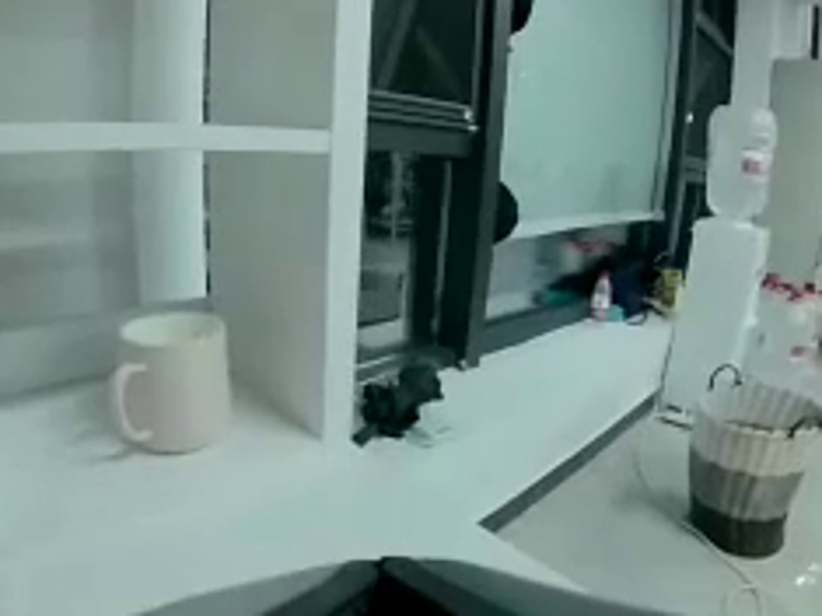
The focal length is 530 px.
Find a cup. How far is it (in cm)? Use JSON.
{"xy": [173, 376], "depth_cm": 37.3}
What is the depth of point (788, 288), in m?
2.43
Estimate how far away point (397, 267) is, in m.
1.56
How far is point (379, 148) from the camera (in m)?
1.20
